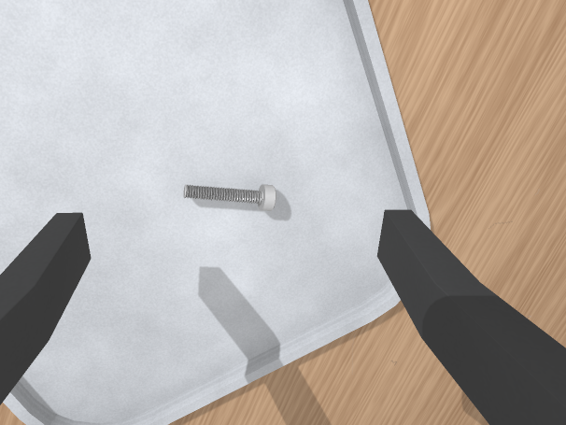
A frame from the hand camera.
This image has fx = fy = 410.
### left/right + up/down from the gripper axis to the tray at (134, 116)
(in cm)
3.3 cm to the left, 1.8 cm up.

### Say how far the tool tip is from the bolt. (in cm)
4.5 cm.

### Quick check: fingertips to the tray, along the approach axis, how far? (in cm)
4.4 cm.

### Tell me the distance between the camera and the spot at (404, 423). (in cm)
21.5 cm.

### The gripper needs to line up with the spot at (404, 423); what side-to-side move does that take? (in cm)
9.0 cm to the right.

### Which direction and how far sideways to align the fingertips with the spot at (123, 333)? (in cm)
4.3 cm to the left.

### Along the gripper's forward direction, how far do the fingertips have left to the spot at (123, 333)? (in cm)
3.4 cm.

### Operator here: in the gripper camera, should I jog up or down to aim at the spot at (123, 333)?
Down.

